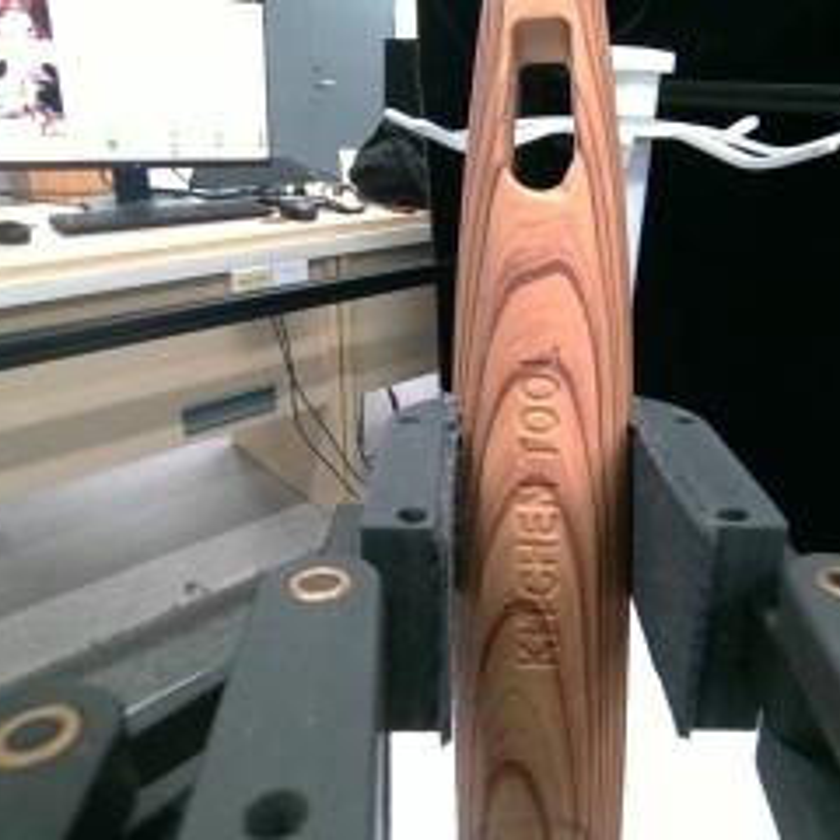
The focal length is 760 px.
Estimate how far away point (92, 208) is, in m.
1.644
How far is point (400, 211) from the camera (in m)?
1.819
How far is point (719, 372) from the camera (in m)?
1.250
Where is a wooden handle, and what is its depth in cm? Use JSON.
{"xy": [540, 376], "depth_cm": 9.2}
